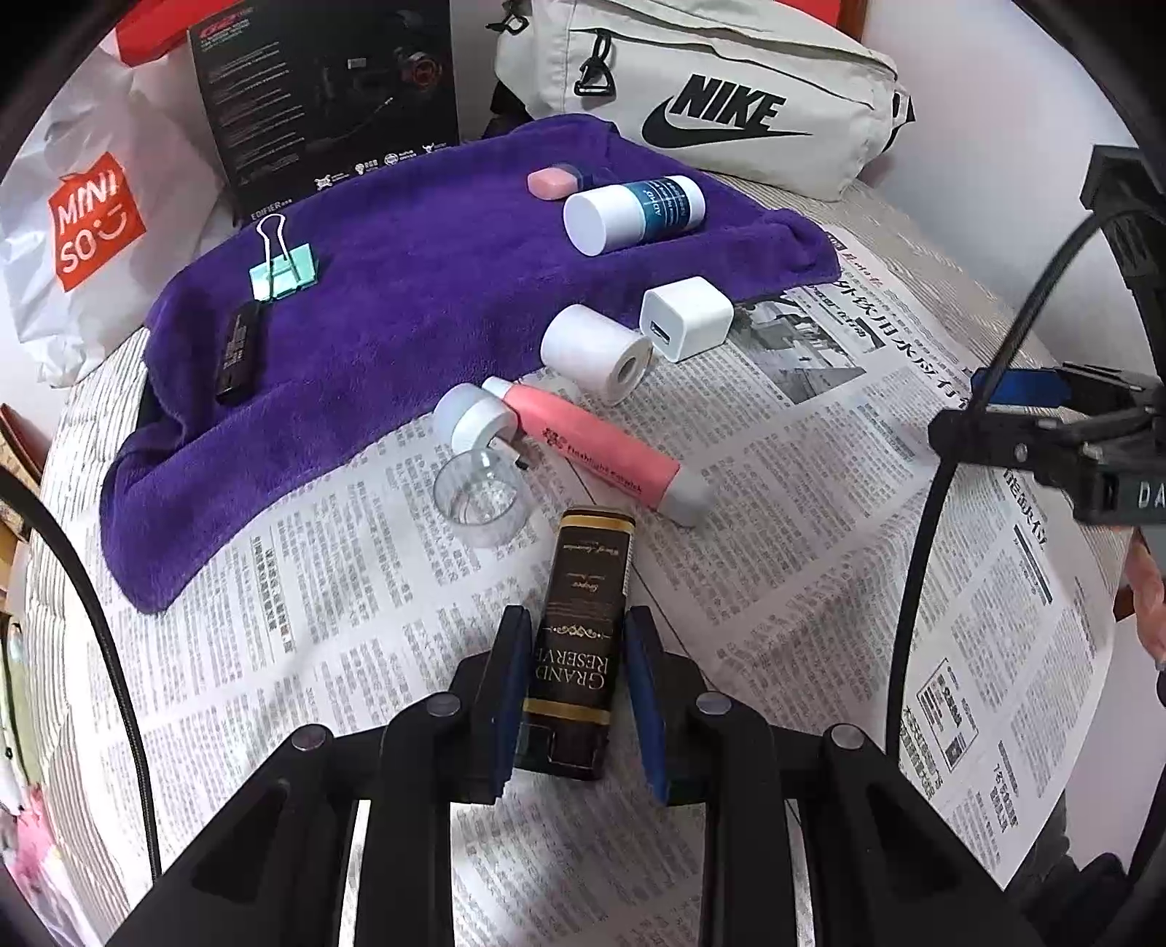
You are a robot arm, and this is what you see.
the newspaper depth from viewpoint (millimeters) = 142
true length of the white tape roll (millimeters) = 40
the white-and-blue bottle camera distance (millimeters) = 185
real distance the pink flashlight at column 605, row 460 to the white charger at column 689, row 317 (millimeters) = 69
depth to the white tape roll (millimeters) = 146
